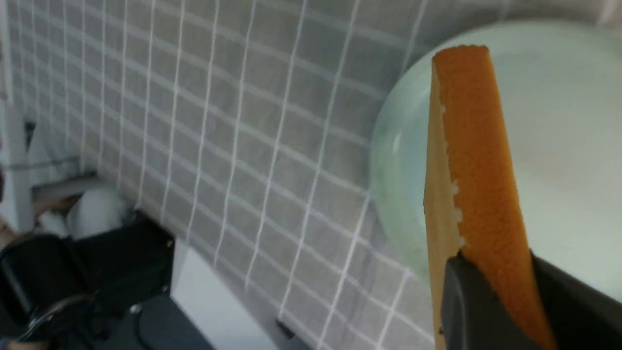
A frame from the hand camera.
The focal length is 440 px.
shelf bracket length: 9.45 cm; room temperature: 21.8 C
Prompt: which is deeper the plate at <559, 121> or point <147, 104>
Response: point <147, 104>

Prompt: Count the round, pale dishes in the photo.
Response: One

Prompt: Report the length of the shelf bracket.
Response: 9.45 cm

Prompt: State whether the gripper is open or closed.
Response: Closed around an object

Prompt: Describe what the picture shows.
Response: A dark gripper at the lower right holds a brown-topped, bread-like piece over a pale round plate on a grey surface with a white grid pattern, with blurry black and white objects at the left.

